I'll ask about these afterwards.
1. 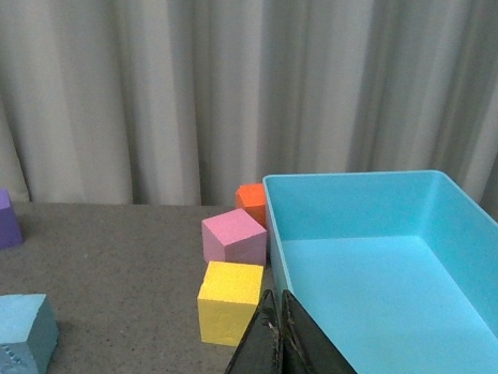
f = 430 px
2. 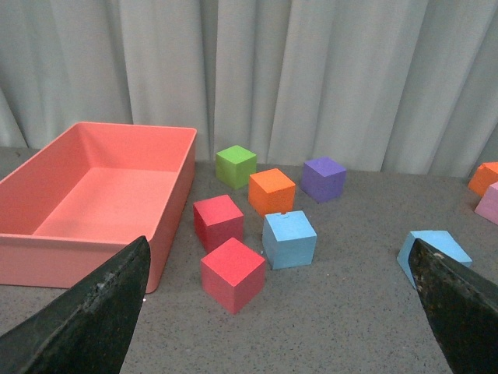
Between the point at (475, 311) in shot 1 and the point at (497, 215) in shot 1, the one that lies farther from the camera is the point at (497, 215) in shot 1.
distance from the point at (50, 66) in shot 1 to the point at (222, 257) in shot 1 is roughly 35.5 centimetres
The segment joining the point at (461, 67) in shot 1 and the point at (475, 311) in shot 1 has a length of 34.4 centimetres.
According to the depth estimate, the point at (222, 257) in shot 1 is 50.4 centimetres from the camera.
